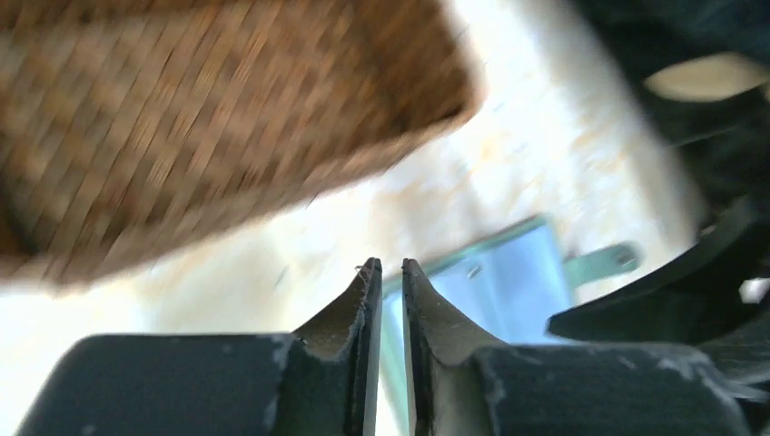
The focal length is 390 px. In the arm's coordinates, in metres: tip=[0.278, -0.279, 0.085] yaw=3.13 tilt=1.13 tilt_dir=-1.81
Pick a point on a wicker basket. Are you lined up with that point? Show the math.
Wicker basket: at (196, 113)
Where the gripper would land if lowered vertically: (331, 278)
Gap right in the image ≈ -0.076 m
Gap up in the image ≈ 0.080 m
Image right, in the arm's axes = (cos(yaw), sin(yaw)) = (cos(3.13), sin(3.13)) = (-1.000, 0.012)
Image up, in the arm's axes = (-sin(yaw), cos(yaw)) = (-0.012, -1.000)
Move = gap right * image right + gap up * image up = -0.076 * (-1.000, 0.012) + 0.080 * (-0.012, -1.000) = (0.075, -0.081) m
New position = tip + move = (0.278, -0.279) + (0.075, -0.081) = (0.353, -0.360) m
Distance to move = sqrt(0.075^2 + (-0.081)^2) = 0.110 m
Lined up (within 0.02 m)? 0.110 >= 0.02, so no
